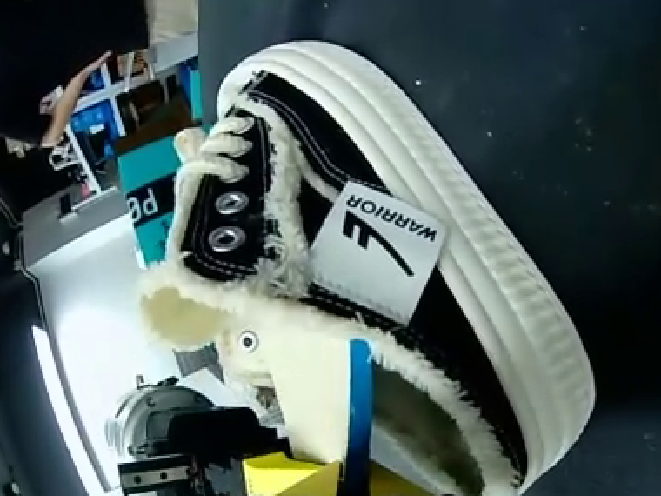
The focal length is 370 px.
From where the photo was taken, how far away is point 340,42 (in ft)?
0.55

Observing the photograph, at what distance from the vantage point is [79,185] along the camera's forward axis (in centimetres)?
245.8

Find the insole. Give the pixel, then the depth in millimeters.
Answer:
(312, 392), 119 millimeters

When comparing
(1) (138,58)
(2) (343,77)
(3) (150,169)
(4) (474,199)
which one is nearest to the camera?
(4) (474,199)

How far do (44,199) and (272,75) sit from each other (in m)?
3.36

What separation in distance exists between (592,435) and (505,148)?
0.11 m

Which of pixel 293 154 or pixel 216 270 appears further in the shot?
pixel 293 154

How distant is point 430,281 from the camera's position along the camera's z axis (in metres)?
0.10

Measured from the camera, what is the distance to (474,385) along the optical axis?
0.293 ft

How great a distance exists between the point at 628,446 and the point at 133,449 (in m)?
0.32

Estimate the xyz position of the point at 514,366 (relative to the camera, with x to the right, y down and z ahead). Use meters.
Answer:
(0.053, 0.032, 0.091)

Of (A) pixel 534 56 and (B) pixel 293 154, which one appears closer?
(A) pixel 534 56

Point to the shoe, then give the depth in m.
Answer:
[411, 263], 0.105 m

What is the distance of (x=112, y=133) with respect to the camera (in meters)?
2.08

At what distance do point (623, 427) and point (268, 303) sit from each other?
4.88 inches

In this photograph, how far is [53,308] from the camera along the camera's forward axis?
2274 millimetres

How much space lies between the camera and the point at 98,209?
2.57 m

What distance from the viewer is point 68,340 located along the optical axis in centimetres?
225.1

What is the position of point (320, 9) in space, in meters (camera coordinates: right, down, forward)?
(-0.007, -0.132, 0.170)
